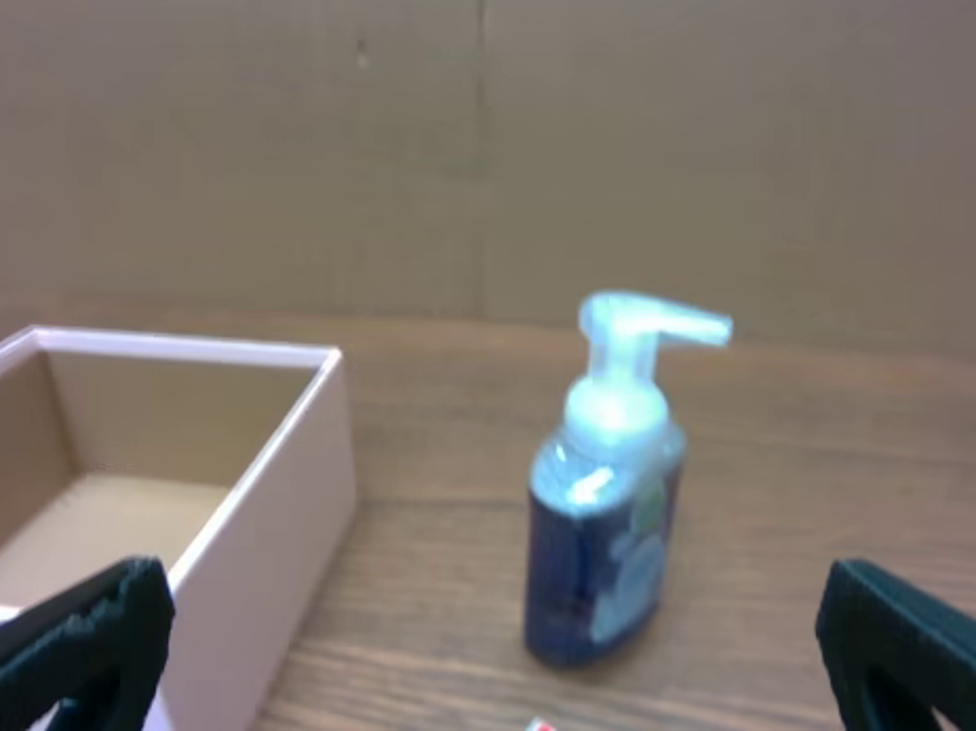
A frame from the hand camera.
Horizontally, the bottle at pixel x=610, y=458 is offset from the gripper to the right.
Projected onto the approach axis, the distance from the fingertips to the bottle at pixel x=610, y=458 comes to 6 inches.
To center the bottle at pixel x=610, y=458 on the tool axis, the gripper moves 2 inches right and 3 inches down.
